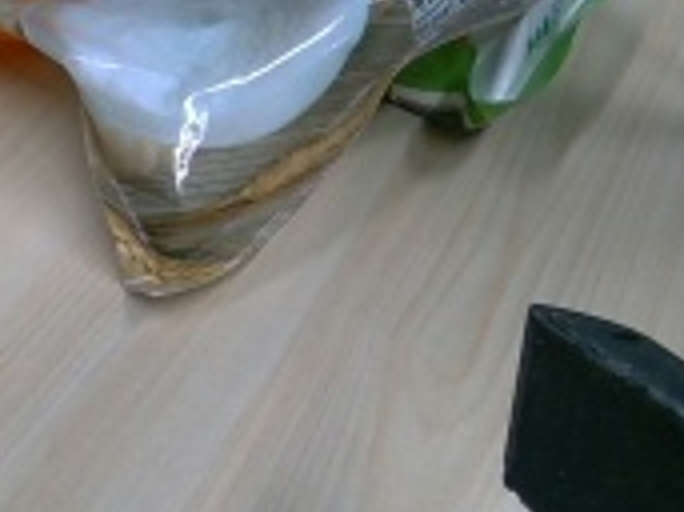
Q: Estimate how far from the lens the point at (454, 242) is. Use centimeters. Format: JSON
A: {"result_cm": 23.9}
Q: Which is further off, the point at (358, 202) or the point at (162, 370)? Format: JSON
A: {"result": "point at (358, 202)"}
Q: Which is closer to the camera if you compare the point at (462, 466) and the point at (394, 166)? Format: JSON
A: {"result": "point at (462, 466)"}
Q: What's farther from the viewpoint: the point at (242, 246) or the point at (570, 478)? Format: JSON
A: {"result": "point at (242, 246)"}
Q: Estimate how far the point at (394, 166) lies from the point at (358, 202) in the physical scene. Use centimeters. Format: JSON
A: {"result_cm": 2.0}
